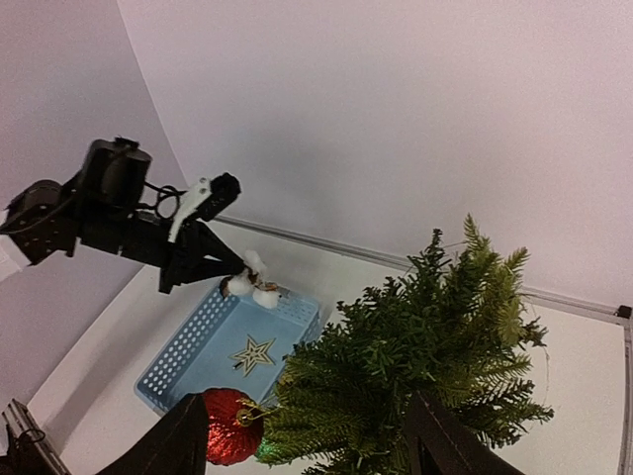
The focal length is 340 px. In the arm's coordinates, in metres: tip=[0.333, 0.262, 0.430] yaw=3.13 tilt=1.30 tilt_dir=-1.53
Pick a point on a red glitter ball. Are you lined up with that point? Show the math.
Red glitter ball: pixel (233, 439)
Spot straight below the gripper: (344, 471)
Offset right in the picture ≈ -0.069 m
Offset up in the picture ≈ 0.020 m
Picture right, in the arm's axes = (cos(yaw), sin(yaw)) = (cos(3.13), sin(3.13)) = (-1.000, 0.012)
Picture up, in the arm's axes = (-sin(yaw), cos(yaw)) = (-0.012, -1.000)
Move = offset right × picture right + offset up × picture up = -0.069 × (-1.000, 0.012) + 0.020 × (-0.012, -1.000) = (0.069, -0.021) m
Goal = tip + move = (0.333, 0.262) + (0.069, -0.021) = (0.402, 0.241) m
Distance to move = √(0.069² + (-0.021)²) = 0.072 m
Lined up (within 0.02 m)? 0.072 ≥ 0.02, so no
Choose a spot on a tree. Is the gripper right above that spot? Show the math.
Tree: pixel (442, 331)
Spot straight below the gripper: (344, 471)
Offset right in the picture ≈ 0.063 m
Offset up in the picture ≈ 0.058 m
Picture right, in the arm's axes = (cos(yaw), sin(yaw)) = (cos(3.13), sin(3.13)) = (-1.000, 0.012)
Picture up, in the arm's axes = (-sin(yaw), cos(yaw)) = (-0.012, -1.000)
Move = offset right × picture right + offset up × picture up = 0.063 × (-1.000, 0.012) + 0.058 × (-0.012, -1.000) = (-0.064, -0.057) m
Goal = tip + move = (0.333, 0.262) + (-0.064, -0.057) = (0.269, 0.205) m
Distance to move = √((-0.064)² + (-0.057)²) = 0.086 m
Lined up (within 0.02 m)? 0.086 ≥ 0.02, so no
